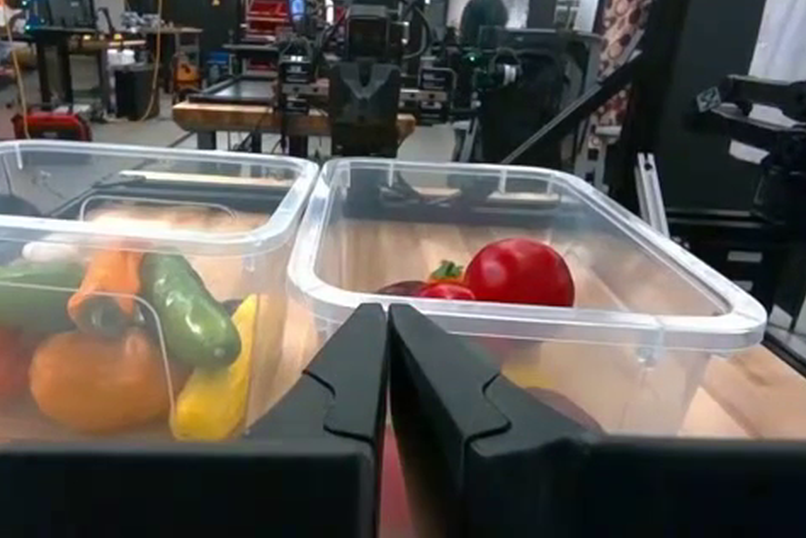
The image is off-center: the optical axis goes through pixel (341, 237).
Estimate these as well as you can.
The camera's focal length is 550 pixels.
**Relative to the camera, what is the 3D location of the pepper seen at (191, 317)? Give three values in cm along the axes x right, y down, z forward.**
-7.4, 4.0, 27.2

